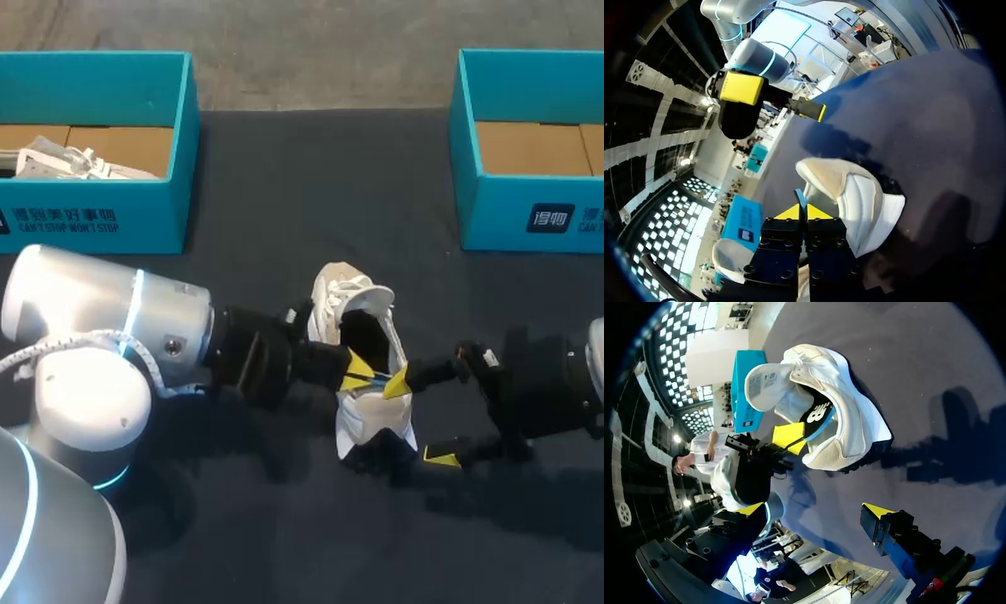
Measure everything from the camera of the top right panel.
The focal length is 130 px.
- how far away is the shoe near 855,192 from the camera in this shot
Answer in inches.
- about 3.6 inches
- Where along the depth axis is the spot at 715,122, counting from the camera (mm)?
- about 5349 millimeters
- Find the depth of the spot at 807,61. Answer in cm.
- about 283.7 centimeters
